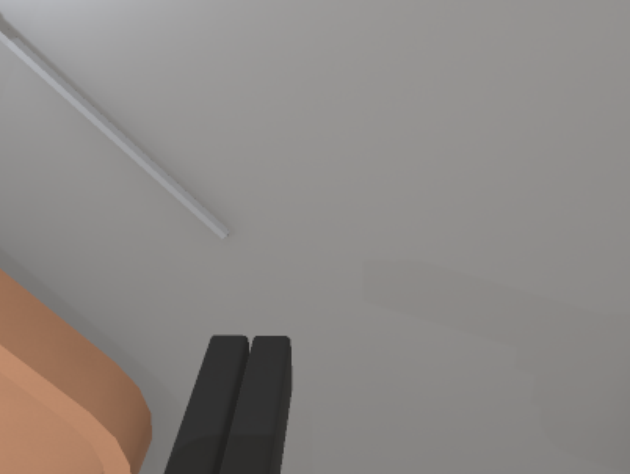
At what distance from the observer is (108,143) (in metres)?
0.136

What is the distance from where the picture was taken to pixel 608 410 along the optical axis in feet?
0.554

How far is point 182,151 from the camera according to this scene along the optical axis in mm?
136

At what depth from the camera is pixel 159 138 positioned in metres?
0.135

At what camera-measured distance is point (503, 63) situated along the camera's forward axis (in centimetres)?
12.0

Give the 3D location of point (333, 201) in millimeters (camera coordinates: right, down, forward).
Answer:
(4, -9, 140)

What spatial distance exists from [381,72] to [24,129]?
8.1 centimetres

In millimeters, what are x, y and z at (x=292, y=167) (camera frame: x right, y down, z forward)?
(-5, -16, 136)

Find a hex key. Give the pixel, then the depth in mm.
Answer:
(66,91), 128 mm

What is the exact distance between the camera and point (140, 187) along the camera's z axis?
0.142 metres

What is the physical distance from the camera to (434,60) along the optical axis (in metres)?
0.121

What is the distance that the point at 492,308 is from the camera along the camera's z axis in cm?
15.3
